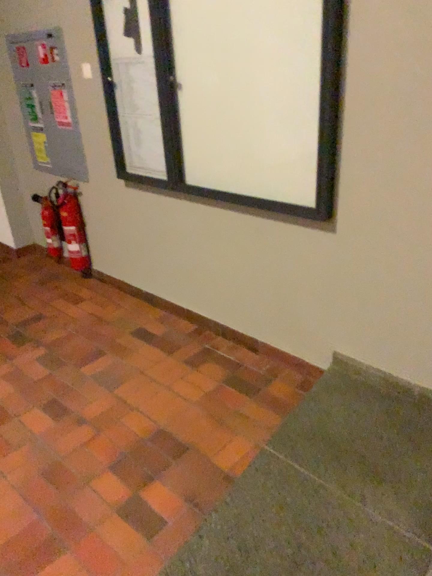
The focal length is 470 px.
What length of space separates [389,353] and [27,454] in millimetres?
1658

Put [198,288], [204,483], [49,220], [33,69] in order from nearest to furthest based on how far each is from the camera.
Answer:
[204,483], [198,288], [33,69], [49,220]

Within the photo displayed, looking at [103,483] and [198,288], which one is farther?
[198,288]

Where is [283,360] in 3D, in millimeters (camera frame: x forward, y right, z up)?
(2547, 369, -422)

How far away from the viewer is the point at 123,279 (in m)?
3.45

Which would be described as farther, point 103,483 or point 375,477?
point 103,483

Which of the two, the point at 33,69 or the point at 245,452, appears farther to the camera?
the point at 33,69

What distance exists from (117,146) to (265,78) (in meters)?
1.23

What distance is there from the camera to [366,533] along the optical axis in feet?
4.89

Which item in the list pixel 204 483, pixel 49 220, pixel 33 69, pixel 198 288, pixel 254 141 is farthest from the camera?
pixel 49 220

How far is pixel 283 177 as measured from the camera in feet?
6.98

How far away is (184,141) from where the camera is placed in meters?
2.49

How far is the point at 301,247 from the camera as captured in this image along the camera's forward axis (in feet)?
7.27

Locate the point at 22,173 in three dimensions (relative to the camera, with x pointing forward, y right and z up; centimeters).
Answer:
(399, -163, 92)

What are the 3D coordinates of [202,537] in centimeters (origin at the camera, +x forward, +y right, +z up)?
(151, -4, -82)

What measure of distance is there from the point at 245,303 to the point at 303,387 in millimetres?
547

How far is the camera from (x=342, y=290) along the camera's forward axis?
7.00 feet

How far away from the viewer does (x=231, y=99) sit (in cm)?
218

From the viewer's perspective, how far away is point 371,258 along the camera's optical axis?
6.46 ft

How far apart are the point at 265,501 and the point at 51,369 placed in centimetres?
154

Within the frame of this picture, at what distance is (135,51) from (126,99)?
0.92 feet

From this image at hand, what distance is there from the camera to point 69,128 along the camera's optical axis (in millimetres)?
3268

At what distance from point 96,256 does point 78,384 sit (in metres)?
1.35
